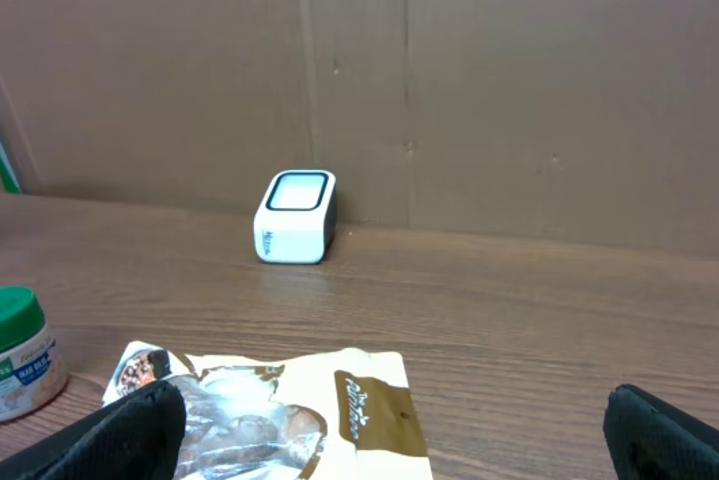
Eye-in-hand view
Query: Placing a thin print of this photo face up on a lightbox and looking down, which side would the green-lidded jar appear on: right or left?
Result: left
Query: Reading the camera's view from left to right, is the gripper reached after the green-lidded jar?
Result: yes
